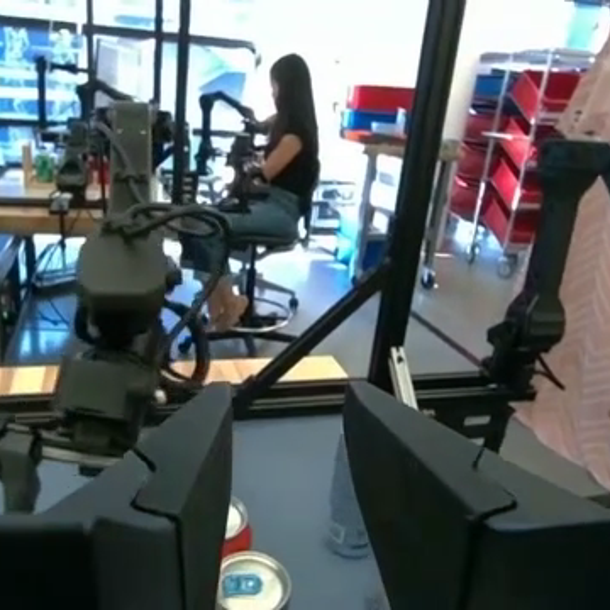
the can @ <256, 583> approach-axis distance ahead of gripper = 18 centimeters.
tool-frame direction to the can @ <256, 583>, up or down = Down.
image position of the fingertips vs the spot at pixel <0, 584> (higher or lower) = Higher.
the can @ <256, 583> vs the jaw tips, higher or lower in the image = Lower.
